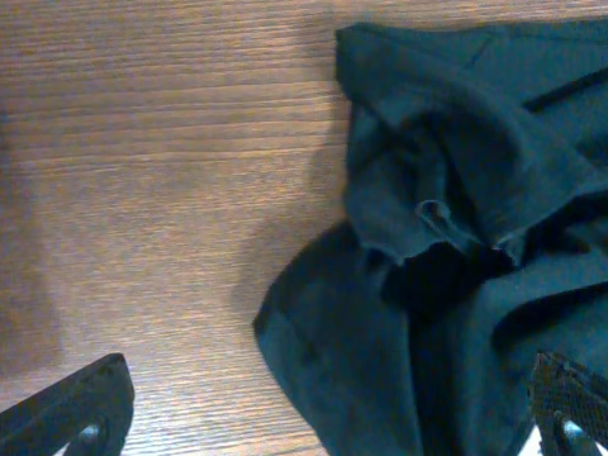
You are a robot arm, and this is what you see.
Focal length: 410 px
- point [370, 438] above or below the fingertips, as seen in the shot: below
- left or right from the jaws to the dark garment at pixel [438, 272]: right
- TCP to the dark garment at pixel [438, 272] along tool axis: 7.9 cm
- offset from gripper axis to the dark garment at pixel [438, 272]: right by 4.5 cm, then down by 2.2 cm
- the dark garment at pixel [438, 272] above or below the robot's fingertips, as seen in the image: above
